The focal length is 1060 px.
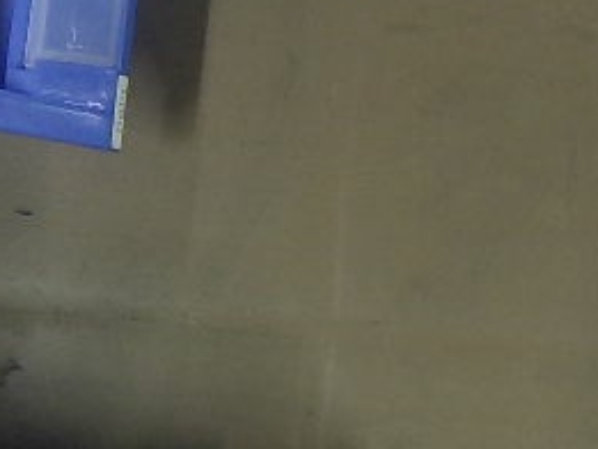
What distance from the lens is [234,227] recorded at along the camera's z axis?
1.391 ft

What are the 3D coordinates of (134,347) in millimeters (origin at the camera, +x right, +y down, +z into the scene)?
(-65, 49, 428)

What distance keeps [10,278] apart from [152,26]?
0.11 m

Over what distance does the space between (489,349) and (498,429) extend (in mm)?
33

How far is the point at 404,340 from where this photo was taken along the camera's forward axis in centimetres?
42.1

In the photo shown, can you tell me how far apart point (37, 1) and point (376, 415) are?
0.652 feet

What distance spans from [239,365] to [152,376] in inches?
1.37

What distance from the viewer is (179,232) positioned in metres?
0.42

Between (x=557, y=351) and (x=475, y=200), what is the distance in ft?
0.23

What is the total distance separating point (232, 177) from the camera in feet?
1.39

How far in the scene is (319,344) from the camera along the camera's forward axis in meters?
0.42

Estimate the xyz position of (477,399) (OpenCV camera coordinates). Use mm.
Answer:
(72, 71, 420)

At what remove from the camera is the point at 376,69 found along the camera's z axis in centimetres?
41.9

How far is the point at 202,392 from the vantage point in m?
0.43

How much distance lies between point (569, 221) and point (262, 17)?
0.474 feet

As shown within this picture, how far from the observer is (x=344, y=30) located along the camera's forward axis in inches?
16.51

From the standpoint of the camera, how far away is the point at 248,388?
425mm

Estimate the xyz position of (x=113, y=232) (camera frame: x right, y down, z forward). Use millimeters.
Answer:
(-72, 4, 427)
